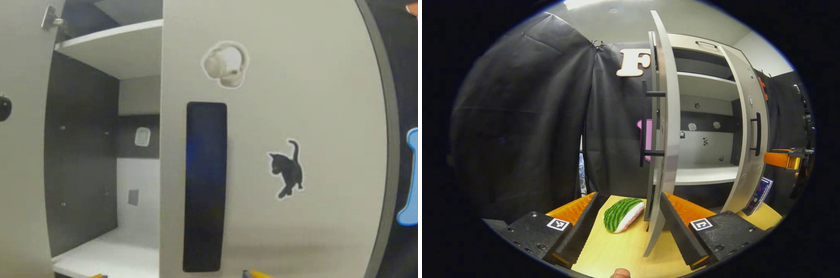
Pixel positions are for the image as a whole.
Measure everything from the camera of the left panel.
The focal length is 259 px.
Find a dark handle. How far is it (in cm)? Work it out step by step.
Location: (205, 186)
Edge pixels: (185, 186), (225, 187)
Size in pixels = √((225 - 185)² + (187 - 186)²) = 40 px
Physical size ≈ 3.7 cm
Depth = focal length × physical size / size in pixels = 259 × 3.7 / 40 = 24.0 cm
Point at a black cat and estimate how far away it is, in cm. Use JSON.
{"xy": [286, 168], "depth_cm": 23.0}
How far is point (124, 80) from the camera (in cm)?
60.2
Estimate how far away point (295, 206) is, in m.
0.231
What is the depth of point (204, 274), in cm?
24.3
